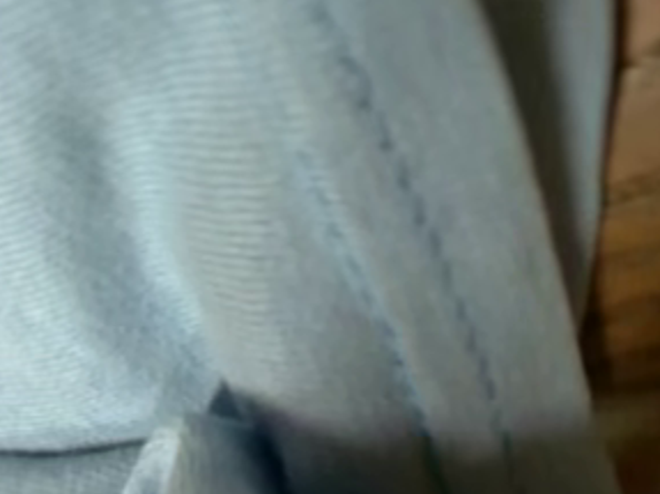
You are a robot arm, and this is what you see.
How much distance separates the camera from the spot at pixel [548, 442]? No need to be exact. Reply in plain English.
=> It's 3 in away.
I'd like to know the distance between the spot at pixel [396, 106] and the spot at pixel [357, 382]. No need to be exact. Reply in plain English.
=> Best guess: 1 in.
How far away does the spot at pixel [40, 120] sit from the point where this was shot? No need to be exact. Reply in plain English.
=> Somewhere near 3 in.
Which of the two, the spot at pixel [594, 132] or the spot at pixel [208, 341], is further from the camera? Reply in plain English.
=> I think the spot at pixel [208, 341].
please estimate depth for the spot at pixel [357, 382]
No need to be exact. Reply in plain English.
=> Approximately 3 in.
Measure the straight-line distance from the spot at pixel [40, 120] to the spot at pixel [594, 132]. No need to be exact. Reply in plain English.
=> Best guess: 2 in.
What is the distance between the camera and the spot at pixel [396, 106]? No need to be exact. Reply in plain English.
=> Estimated at 3 in.
What distance is the spot at pixel [461, 315] from the camera at? No need to be exact. Reply in plain English.
=> Its depth is about 3 in.
